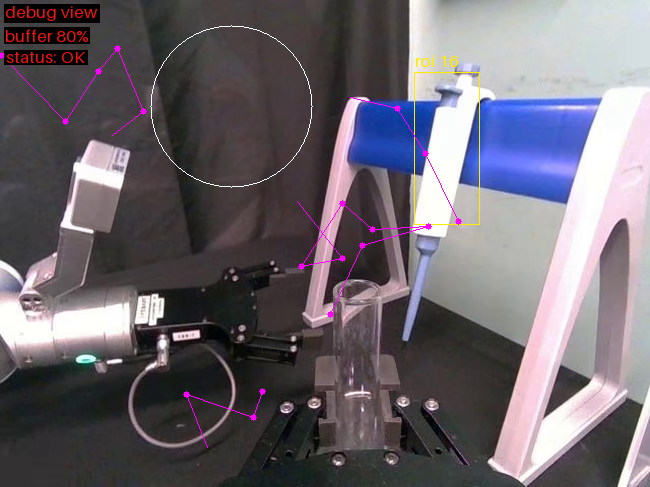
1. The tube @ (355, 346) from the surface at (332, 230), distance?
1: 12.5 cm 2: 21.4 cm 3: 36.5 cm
3
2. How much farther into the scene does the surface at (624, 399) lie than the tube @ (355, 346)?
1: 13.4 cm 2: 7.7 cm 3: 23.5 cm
3
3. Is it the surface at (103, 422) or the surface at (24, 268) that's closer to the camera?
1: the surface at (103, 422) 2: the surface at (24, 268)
1
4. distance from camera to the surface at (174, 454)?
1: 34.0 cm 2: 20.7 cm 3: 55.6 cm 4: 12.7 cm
1
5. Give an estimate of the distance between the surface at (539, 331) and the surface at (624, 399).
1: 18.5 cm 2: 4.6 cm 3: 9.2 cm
1
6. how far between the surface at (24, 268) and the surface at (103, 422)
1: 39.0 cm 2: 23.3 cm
1
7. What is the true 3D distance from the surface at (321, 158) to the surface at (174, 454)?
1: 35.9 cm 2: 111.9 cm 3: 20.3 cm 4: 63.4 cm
4
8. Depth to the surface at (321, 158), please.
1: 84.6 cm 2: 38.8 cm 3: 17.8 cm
1
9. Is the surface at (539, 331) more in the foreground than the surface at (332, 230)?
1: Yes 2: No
1
